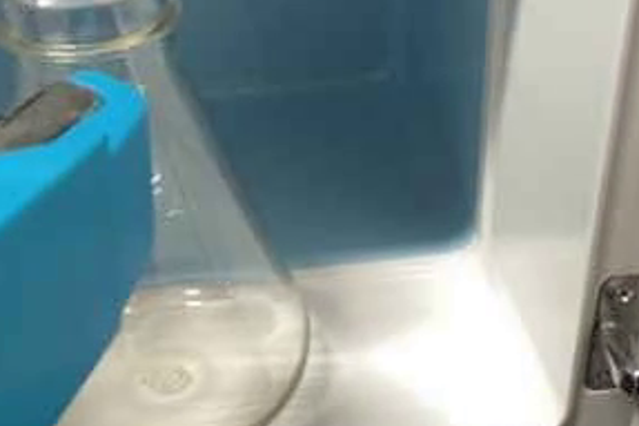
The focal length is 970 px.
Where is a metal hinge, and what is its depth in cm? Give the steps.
Pixel: (617, 364)
Edge pixels: (633, 275), (633, 398)
Size in the image = 398 − 275 = 123 px
True size ≈ 2.8 cm
Distance = focal length × true size ÷ size in the image = 970 × 2.8 ÷ 123 = 22.1 cm
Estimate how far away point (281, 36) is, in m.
0.392
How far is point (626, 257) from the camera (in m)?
0.217
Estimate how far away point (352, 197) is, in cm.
34.1
